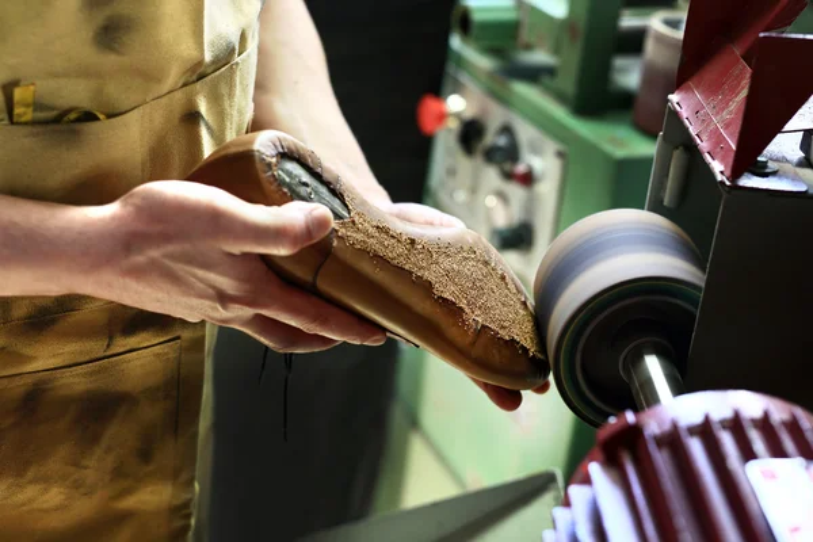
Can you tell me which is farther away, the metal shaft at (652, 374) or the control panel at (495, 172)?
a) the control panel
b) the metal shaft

a

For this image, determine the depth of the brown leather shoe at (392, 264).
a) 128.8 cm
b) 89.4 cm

b

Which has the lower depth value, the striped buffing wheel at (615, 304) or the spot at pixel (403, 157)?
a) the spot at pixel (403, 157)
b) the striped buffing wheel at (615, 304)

b

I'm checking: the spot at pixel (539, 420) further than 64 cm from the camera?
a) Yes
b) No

a

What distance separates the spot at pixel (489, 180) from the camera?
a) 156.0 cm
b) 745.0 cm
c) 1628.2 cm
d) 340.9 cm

a

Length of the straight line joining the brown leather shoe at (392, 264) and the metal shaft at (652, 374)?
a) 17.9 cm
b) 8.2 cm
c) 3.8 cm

a

